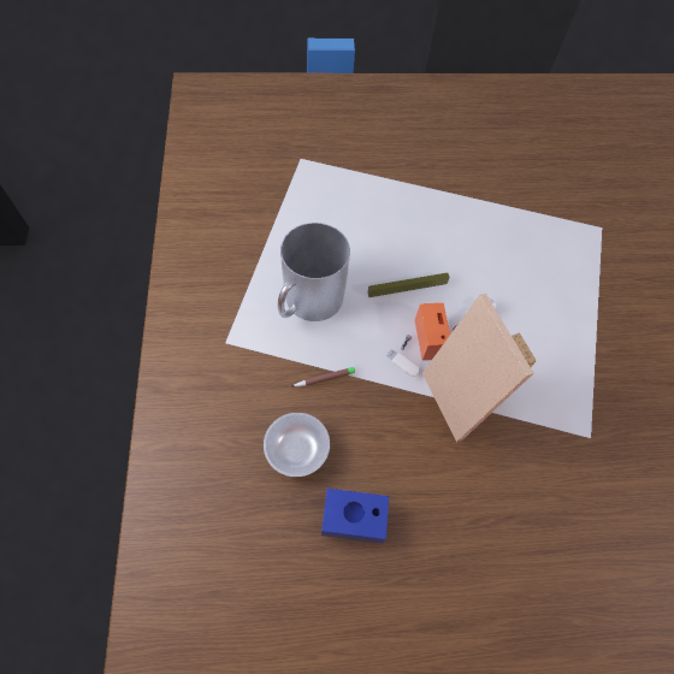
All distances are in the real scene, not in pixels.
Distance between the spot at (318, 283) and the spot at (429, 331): 17 cm
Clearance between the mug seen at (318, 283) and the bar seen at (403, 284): 4 cm
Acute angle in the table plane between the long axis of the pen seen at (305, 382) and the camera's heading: 68°
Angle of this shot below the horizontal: 62°
